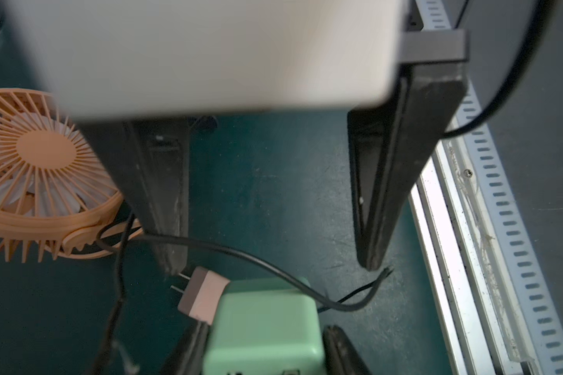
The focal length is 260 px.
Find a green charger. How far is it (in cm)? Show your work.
Position in the image: (264, 337)
Edges: (204, 355), (322, 345)
Apparent size = √((322 − 204)² + (355 − 345)²) = 118 px
True size ≈ 3.6 cm
Depth = focal length × true size / apparent size = 260 × 3.6 / 118 = 7.9 cm
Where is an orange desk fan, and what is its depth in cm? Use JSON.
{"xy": [16, 182], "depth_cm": 18.3}
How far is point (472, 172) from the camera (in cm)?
32.6
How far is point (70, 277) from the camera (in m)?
0.26
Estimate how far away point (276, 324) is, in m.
0.09
